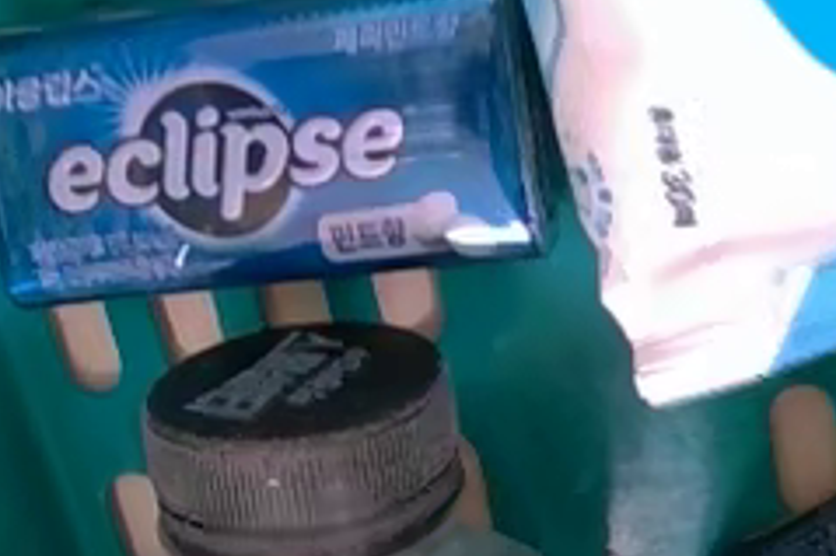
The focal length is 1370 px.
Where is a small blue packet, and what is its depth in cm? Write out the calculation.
Pixel: (309, 131)
Endpoints: (234, 3), (263, 281)
Apparent span = sqrt((263 - 234)^2 + (281 - 3)^2) = 280 px
Physical span: about 3.7 cm
Distance from the camera = focal length * physical span / apparent span = 1370 * 3.7 / 280 = 18.1 cm
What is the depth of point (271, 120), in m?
0.176
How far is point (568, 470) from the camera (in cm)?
21.5
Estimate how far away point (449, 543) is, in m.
0.181
